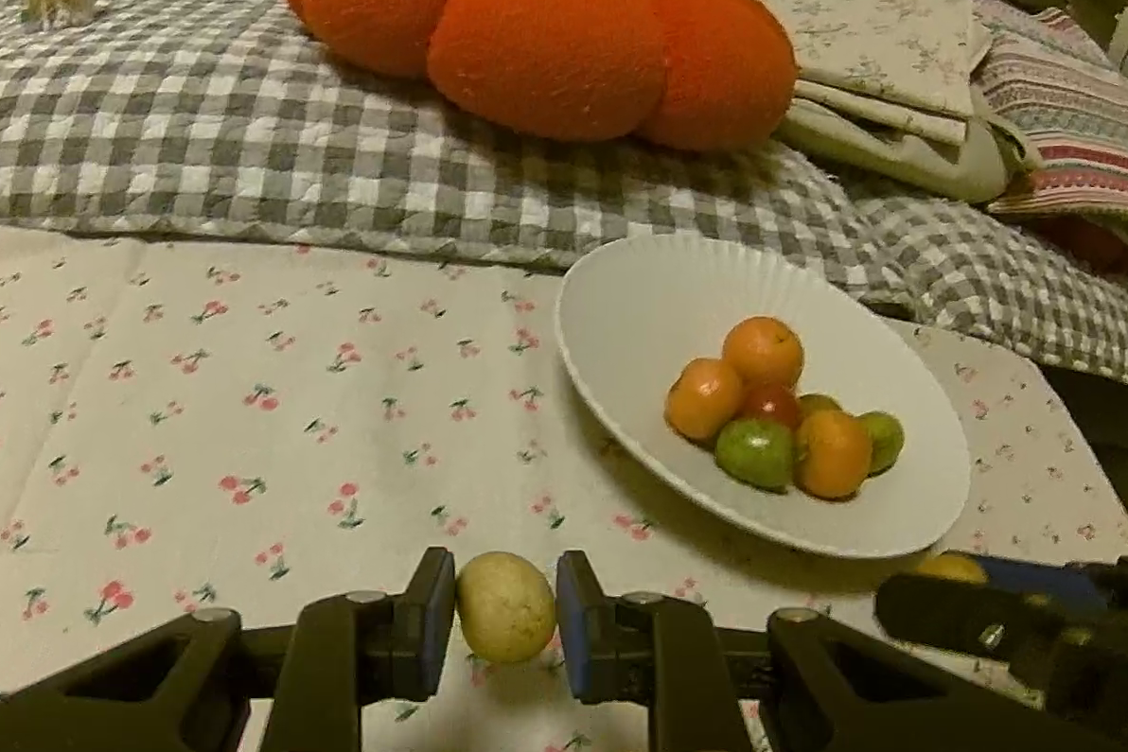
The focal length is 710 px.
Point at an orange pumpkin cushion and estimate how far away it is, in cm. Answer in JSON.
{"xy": [545, 21], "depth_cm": 32.5}
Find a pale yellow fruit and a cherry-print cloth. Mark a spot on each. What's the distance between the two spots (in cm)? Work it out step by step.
Pale yellow fruit: pixel (507, 609), depth: about 14.6 cm
Cherry-print cloth: pixel (138, 428), depth: about 25.3 cm
Difference across the image: about 15.0 cm
Depth difference = 25.3 - 14.6 = 10.7 cm
Straight-line distance = sqrt(difference across the image^2 + depth difference^2) = sqrt(15.0^2 + 10.7^2) = 18.4 cm
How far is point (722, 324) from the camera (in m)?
0.362
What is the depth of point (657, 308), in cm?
34.7
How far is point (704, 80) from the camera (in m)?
0.359
